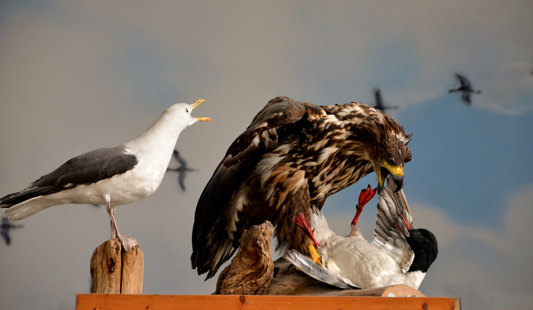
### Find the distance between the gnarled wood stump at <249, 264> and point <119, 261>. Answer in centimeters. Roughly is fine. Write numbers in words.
Thirty-eight centimetres

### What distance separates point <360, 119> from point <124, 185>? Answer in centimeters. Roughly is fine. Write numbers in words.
Seventy-nine centimetres

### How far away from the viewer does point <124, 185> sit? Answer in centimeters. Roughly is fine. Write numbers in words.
One hundred seventy-four centimetres

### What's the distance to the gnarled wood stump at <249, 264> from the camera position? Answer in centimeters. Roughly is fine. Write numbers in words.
One hundred seventy-six centimetres

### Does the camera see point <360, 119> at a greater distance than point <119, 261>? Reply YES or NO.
YES

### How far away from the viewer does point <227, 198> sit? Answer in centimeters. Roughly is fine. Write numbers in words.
Two hundred three centimetres

